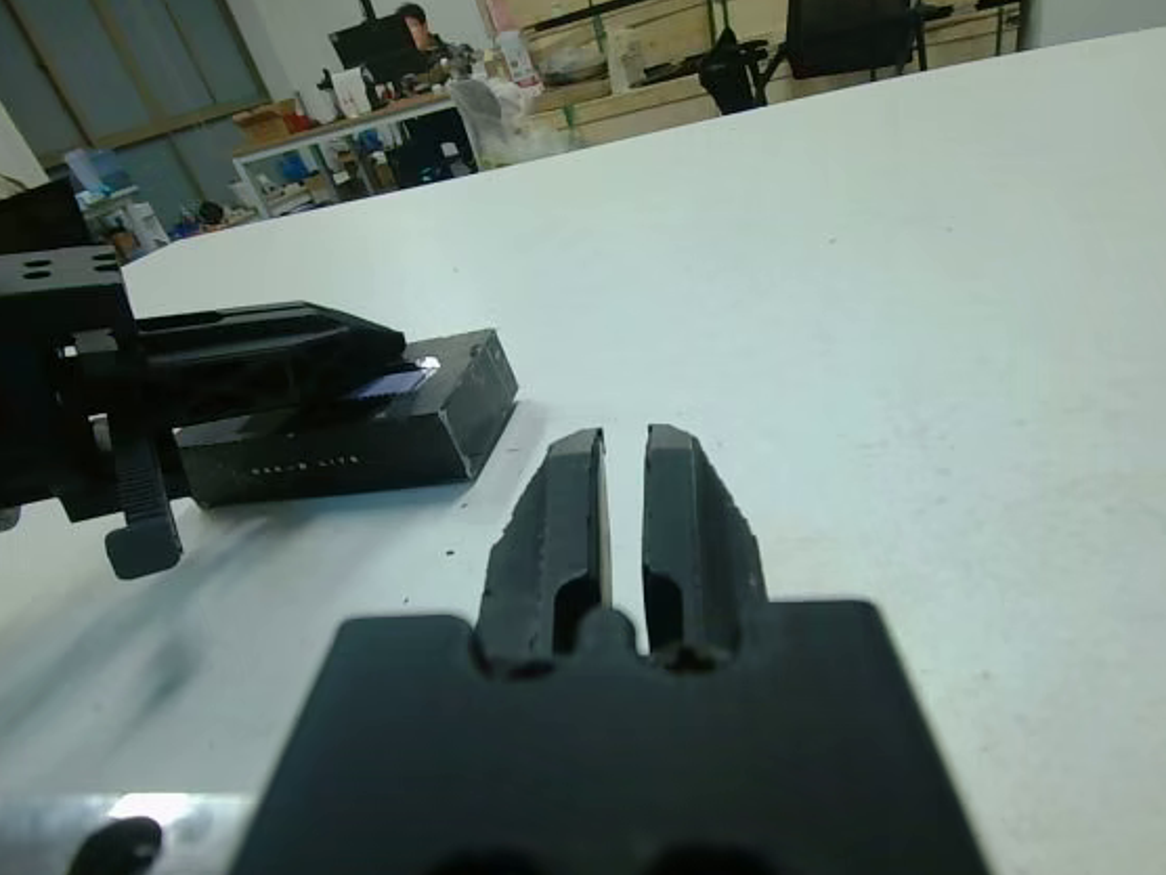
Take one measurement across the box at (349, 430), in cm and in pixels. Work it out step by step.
Physical size ~ 12.3 cm
Endpoints: (184, 463), (515, 397)
Apparent size = sqrt((515 - 184)**2 + (463 - 397)**2) = 338 px
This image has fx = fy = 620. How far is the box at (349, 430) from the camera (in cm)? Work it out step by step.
Distance = focal length * physical size / apparent size = 620 * 12.3 / 338 = 22.6 cm
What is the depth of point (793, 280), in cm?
27.8
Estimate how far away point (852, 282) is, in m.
0.263
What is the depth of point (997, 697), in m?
0.116
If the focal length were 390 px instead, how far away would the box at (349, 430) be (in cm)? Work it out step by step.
Distance = focal length * physical size / apparent size = 390 * 12.3 / 338 = 14.2 cm
